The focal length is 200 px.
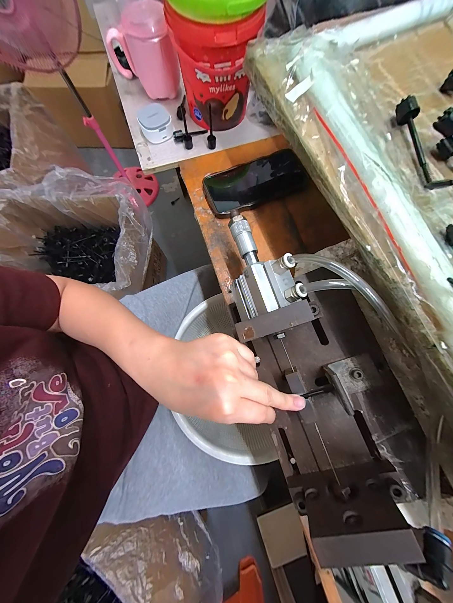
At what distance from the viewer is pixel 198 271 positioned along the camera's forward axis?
505mm

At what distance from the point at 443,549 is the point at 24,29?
1.22 meters

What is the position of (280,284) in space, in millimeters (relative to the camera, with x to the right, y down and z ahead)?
(54, -17, 197)

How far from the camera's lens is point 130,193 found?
24.54 inches

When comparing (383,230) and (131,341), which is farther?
(131,341)

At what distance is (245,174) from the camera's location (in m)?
0.47

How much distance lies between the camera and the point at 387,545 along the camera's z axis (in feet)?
0.46

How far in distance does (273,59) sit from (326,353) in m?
0.32

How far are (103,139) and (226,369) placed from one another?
1.23 meters

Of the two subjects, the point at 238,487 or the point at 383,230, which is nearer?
the point at 383,230

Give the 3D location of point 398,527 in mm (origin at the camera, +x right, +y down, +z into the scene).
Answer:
(122, 161, 140)

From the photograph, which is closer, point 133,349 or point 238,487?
point 133,349

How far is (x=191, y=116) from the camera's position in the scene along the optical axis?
0.37 meters

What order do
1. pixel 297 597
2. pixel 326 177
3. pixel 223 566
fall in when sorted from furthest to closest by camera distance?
1. pixel 223 566
2. pixel 297 597
3. pixel 326 177

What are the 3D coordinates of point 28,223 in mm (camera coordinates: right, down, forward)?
(-738, -291, 730)

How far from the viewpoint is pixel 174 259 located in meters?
1.11

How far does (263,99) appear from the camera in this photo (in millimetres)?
219

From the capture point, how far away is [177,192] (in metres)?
1.17

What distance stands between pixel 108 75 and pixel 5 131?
542mm

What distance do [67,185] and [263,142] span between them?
0.64 metres

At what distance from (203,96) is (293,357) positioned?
1.379ft

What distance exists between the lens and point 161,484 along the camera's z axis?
34.7cm

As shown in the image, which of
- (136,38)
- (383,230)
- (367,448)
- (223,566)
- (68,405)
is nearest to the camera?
(383,230)
